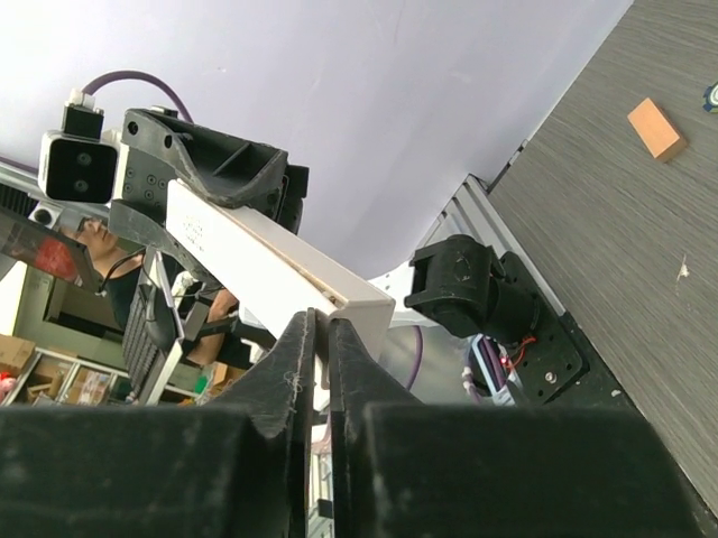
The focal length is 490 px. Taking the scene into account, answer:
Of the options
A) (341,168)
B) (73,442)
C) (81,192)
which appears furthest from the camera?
(341,168)

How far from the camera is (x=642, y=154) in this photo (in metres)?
0.496

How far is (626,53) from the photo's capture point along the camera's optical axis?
22.40 inches

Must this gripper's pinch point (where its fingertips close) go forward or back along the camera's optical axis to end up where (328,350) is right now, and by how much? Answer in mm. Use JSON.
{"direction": "back", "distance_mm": 39}

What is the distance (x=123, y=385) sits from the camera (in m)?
3.981

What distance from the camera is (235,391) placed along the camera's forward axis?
3.34 inches

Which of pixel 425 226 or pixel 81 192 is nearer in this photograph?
pixel 81 192

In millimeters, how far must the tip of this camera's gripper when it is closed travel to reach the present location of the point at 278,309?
22

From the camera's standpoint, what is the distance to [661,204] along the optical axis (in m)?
0.455

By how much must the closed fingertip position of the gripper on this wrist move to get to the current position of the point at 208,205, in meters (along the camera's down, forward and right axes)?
(-0.045, 0.062, -0.055)

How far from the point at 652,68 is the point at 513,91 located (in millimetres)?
217

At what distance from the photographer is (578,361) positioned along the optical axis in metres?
0.460

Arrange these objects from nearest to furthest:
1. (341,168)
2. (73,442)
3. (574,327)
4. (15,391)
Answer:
1. (73,442)
2. (574,327)
3. (341,168)
4. (15,391)

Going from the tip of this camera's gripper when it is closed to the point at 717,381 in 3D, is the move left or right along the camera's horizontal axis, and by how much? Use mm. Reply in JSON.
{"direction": "right", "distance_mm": 269}

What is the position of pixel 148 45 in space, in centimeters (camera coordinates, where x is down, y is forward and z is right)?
(-29.8, 62.8, -28.1)

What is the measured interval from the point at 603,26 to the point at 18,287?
178.18 inches

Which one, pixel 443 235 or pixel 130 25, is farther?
pixel 443 235

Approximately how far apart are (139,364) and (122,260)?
0.215m

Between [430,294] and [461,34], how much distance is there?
399 millimetres

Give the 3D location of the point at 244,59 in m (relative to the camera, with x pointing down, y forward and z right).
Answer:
(-0.286, 0.653, -0.158)

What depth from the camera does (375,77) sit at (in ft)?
2.252

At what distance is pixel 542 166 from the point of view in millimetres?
631

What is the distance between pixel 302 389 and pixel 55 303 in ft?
15.139

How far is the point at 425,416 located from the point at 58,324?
4.579 metres

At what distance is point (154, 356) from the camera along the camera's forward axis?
793 mm

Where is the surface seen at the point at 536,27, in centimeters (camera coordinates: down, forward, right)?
(-32.9, 67.1, 24.1)

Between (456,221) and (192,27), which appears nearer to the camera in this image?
(192,27)
